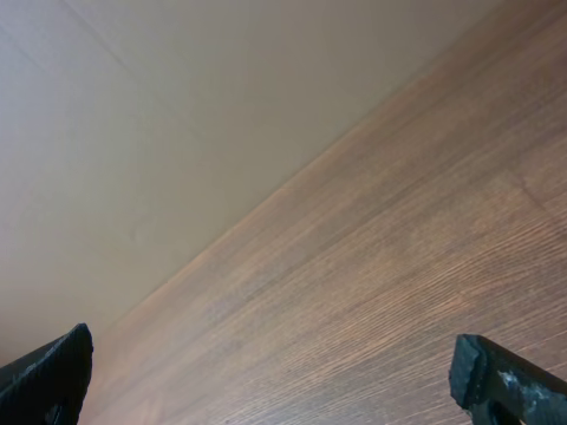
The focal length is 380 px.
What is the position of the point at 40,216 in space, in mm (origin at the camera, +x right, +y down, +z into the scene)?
(-441, 8, 684)

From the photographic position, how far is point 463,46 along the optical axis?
0.499 m

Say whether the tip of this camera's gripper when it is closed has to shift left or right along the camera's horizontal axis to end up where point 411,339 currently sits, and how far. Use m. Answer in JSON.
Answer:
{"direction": "right", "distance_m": 0.092}

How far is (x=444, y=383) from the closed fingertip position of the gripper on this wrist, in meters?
0.184

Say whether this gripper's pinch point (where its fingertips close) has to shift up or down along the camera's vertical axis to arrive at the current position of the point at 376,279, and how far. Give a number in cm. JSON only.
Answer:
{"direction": "down", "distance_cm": 2.4}

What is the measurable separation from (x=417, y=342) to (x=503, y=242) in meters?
0.092

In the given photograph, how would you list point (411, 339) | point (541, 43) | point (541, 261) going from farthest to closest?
point (541, 43), point (411, 339), point (541, 261)

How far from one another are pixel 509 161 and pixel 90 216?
651mm

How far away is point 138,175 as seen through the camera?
638 millimetres

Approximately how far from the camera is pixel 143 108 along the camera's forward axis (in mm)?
575

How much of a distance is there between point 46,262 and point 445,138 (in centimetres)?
74.4

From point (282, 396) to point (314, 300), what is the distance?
0.093 m

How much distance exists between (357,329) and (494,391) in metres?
0.238

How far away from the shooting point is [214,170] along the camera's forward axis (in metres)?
0.633

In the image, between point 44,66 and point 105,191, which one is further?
point 105,191

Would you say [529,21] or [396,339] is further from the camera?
[529,21]

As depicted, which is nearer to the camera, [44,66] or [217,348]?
[217,348]

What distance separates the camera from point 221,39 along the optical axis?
0.522 metres

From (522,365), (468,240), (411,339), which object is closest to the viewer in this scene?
(522,365)

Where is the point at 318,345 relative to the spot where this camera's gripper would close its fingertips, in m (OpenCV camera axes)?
(0.032, 0.081, 0.240)

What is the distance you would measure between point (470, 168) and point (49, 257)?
29.58 inches

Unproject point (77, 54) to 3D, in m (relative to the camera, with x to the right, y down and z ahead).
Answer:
(-0.292, -0.223, 0.533)

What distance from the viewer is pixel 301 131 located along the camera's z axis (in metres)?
0.594

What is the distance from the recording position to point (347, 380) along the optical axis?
28.6 centimetres

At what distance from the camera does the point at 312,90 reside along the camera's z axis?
56.0 centimetres

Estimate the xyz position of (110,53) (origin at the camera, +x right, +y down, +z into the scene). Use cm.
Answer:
(-24.4, -22.4, 53.2)

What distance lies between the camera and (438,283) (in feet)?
0.931
